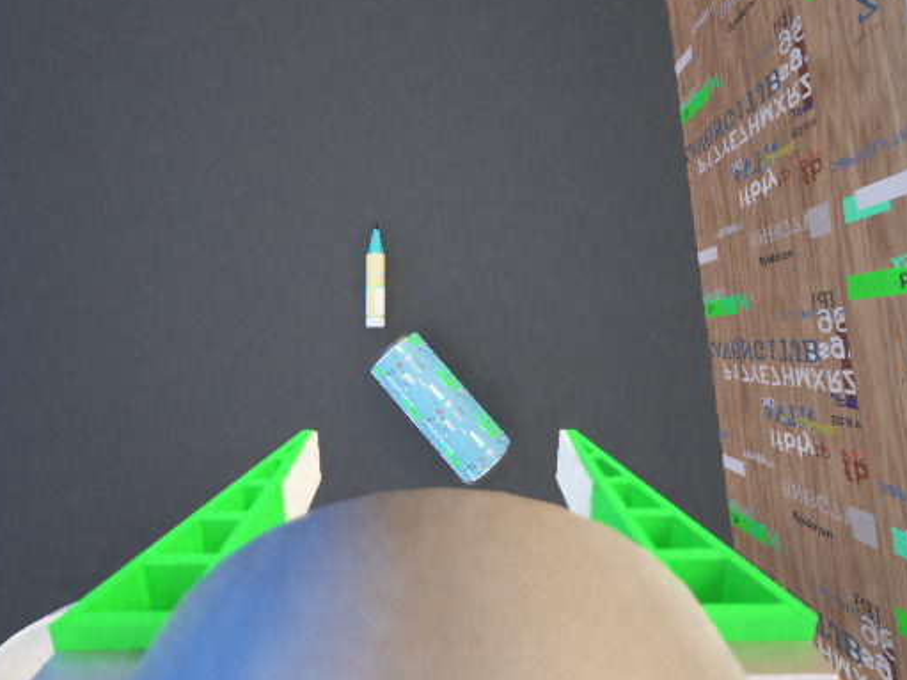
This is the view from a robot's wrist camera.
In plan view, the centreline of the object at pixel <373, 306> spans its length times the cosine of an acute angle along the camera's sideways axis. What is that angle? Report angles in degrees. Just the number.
90
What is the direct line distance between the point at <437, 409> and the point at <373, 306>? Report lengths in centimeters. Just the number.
11.3
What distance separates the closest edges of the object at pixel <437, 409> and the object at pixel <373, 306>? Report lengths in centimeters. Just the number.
2.1
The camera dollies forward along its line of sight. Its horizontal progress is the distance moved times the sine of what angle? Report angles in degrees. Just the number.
1
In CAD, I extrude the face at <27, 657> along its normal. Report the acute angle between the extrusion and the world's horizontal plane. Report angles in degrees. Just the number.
18
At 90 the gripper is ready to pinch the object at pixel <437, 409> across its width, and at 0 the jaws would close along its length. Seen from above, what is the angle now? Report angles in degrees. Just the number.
49
